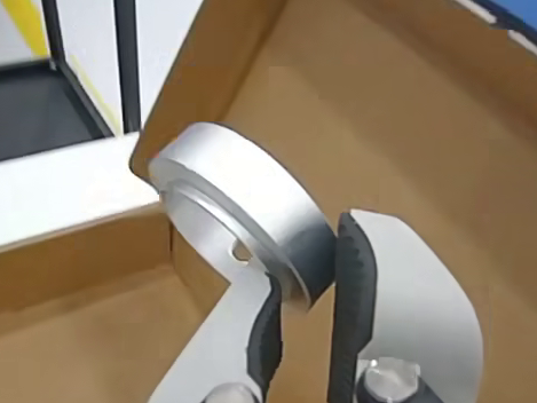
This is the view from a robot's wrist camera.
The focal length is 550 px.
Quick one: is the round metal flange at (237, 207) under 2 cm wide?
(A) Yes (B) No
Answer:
B
